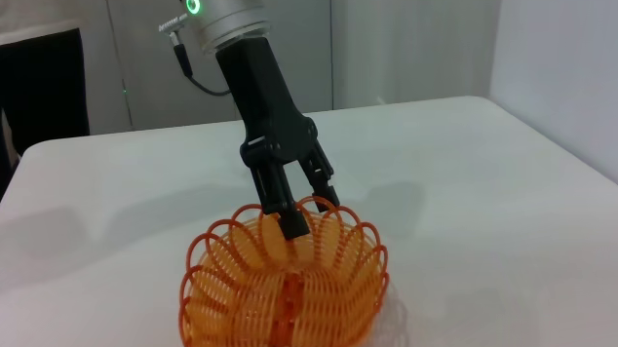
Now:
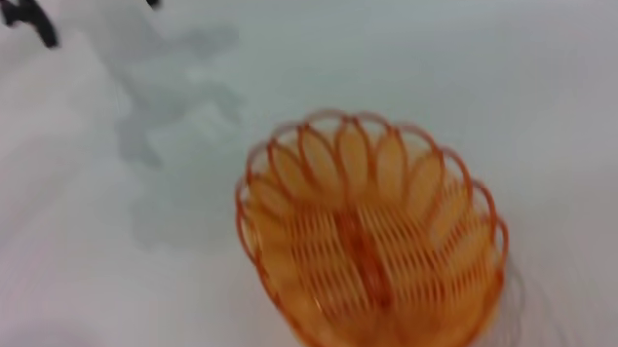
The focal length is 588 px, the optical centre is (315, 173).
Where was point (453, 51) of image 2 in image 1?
[482, 250]
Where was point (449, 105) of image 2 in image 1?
[476, 308]
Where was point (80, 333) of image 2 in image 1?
out of view
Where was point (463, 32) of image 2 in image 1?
[492, 232]
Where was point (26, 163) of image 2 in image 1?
[20, 316]
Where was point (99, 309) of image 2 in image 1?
out of view
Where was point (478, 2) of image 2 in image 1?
[507, 204]
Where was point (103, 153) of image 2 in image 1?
[102, 315]
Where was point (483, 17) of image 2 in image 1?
[513, 219]
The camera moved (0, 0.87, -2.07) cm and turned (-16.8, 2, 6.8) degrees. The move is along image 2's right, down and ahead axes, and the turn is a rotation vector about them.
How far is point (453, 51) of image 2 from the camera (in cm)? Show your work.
Match in image 1: (482, 250)
Lens distortion: small
With the camera's turn undone = (482, 250) rotated by (16.8, -2, -6.8) degrees = (459, 57)
Shift in x = 459 − 453 = 6 px, too small to triangulate
Depth ≈ 53.7 cm
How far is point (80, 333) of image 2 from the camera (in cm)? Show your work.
Match in image 1: out of view, so can't triangulate
Depth ≈ 34.6 cm
